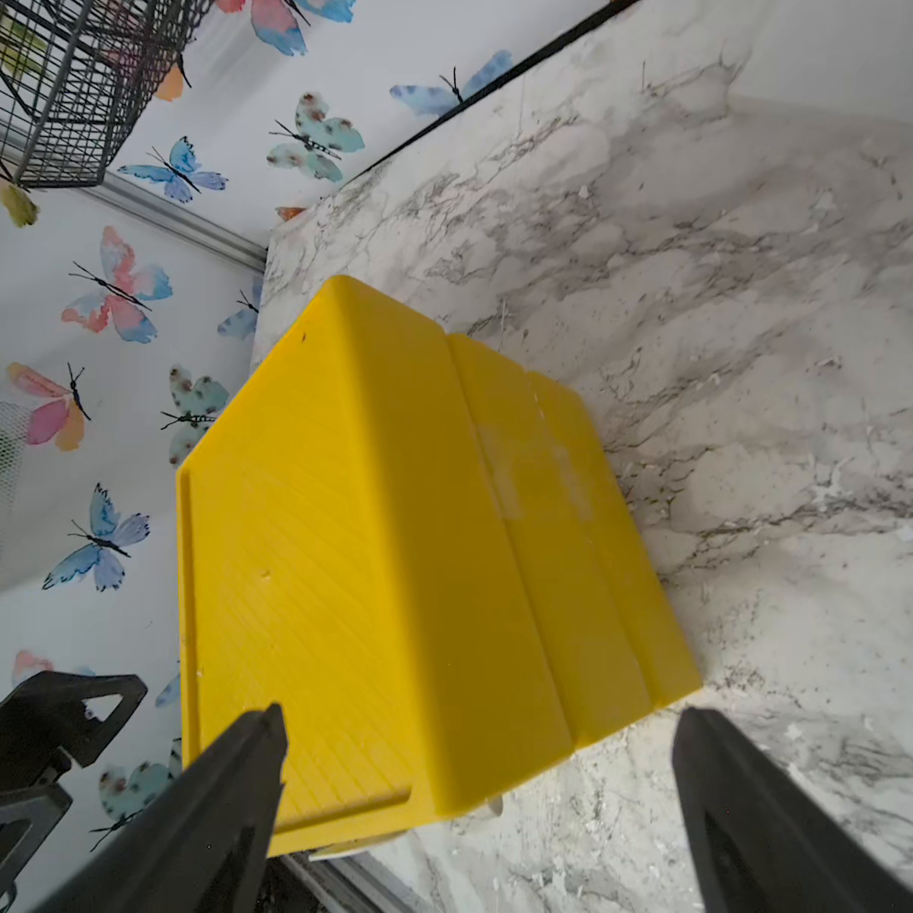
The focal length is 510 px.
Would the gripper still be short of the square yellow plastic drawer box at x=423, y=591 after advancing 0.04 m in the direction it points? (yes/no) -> Yes
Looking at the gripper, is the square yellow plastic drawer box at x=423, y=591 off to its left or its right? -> The side of the gripper that the square yellow plastic drawer box at x=423, y=591 is on is the left.
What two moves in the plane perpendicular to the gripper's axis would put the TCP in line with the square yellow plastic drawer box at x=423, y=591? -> The in-plane displacement from the gripper axis to the square yellow plastic drawer box at x=423, y=591 amounts to 0.016 m left and 0.032 m down.
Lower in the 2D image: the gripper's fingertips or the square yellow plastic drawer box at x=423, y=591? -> The gripper's fingertips are lower in the 2D image.
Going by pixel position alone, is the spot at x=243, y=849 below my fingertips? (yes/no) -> Yes.
